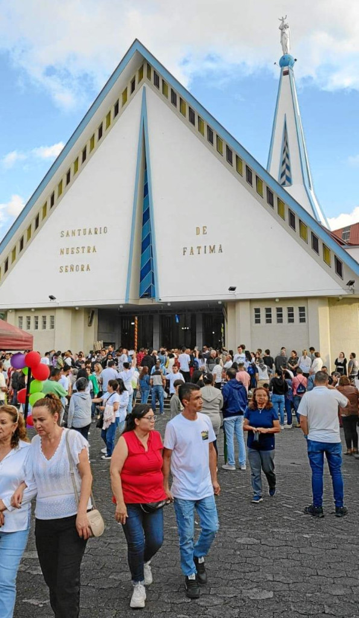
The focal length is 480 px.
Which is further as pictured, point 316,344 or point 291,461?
point 316,344

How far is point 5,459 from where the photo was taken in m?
3.54

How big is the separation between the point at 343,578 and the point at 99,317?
24041 millimetres

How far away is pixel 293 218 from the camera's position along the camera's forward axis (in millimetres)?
21953

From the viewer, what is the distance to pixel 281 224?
2195cm

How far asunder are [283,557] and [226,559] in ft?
1.81

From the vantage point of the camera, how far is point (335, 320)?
23.1 meters

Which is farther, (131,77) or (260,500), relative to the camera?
(131,77)

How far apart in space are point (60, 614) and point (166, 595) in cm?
108

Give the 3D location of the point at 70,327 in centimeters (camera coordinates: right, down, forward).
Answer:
(-587, 99, 2608)

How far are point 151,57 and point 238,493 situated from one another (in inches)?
919

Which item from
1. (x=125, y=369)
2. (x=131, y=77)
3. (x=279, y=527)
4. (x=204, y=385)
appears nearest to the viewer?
(x=279, y=527)

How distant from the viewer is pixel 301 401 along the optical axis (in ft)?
21.7

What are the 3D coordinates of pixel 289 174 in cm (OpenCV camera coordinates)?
(757, -924, 3306)

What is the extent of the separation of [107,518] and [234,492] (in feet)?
6.79

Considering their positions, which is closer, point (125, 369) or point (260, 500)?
point (260, 500)

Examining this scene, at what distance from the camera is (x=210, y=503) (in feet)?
13.8

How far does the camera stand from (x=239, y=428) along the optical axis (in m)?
8.65

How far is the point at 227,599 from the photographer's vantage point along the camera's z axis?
12.7 ft

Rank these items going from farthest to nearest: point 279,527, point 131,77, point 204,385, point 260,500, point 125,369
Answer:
point 131,77 > point 125,369 > point 204,385 > point 260,500 > point 279,527

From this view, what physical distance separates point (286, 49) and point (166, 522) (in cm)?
3874

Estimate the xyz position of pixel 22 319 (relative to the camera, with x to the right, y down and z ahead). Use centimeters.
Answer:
(-882, 59, 2714)

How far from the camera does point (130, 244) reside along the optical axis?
24.0 m
